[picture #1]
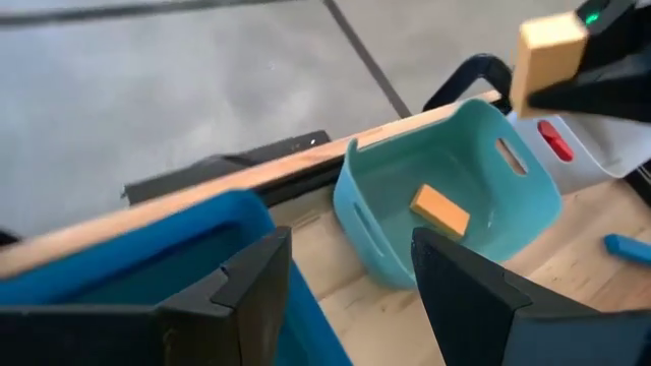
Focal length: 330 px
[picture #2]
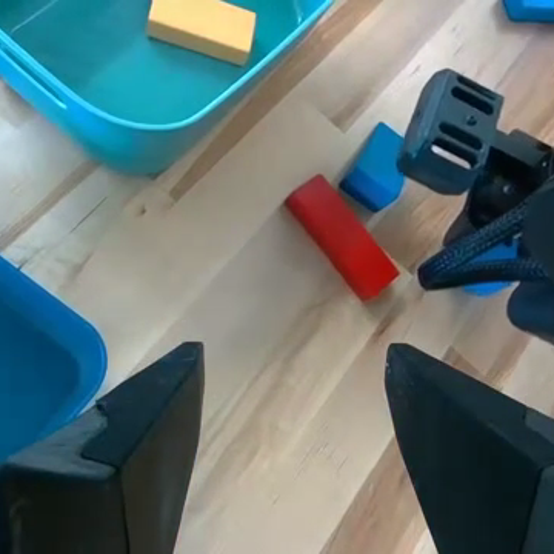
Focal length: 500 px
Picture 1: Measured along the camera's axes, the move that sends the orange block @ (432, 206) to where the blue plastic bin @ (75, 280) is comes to 11 inches left, 2 inches down and 5 inches back.
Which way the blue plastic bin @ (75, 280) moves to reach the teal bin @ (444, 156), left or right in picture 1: right.
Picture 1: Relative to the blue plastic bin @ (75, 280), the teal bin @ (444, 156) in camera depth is farther.
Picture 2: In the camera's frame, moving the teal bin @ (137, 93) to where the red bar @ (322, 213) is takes 4 inches right, 3 inches down and 0 inches back.
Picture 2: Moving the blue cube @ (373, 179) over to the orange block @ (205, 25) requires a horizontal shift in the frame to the left.
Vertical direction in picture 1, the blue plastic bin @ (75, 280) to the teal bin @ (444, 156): up.
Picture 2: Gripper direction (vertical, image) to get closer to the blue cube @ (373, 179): up.
